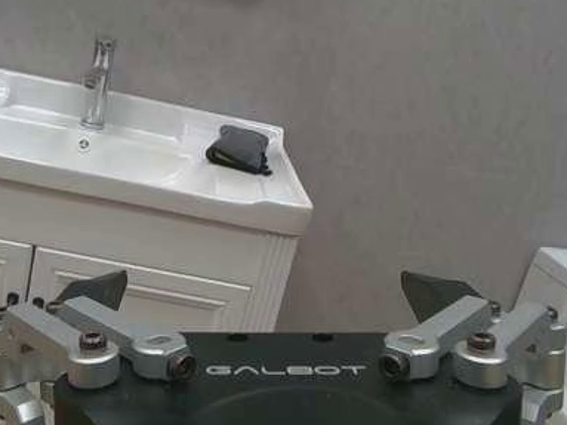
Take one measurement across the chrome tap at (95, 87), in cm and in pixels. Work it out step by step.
Actual size ≈ 18.6 cm
Edge pixels: (90, 127), (103, 36)
Size in pixels = √((103 − 90)² + (127 − 36)²) = 92 px
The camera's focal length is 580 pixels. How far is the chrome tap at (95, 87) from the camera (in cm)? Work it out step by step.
Distance = focal length × actual size / size in pixels = 580 × 18.6 / 92 = 117.3 cm
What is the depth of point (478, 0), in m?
1.215
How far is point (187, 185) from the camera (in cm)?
103.6
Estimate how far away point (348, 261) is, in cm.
134.6
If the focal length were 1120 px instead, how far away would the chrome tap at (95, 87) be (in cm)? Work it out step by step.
Distance = focal length × actual size / size in pixels = 1120 × 18.6 / 92 = 226.4 cm
